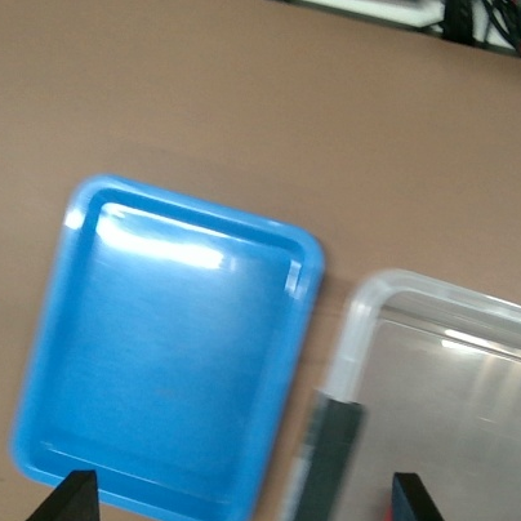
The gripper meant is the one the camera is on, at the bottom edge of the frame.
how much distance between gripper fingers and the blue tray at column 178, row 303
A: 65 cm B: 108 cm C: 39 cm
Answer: C
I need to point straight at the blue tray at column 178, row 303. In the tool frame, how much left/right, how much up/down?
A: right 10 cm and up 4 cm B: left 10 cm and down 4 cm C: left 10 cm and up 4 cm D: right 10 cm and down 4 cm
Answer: C
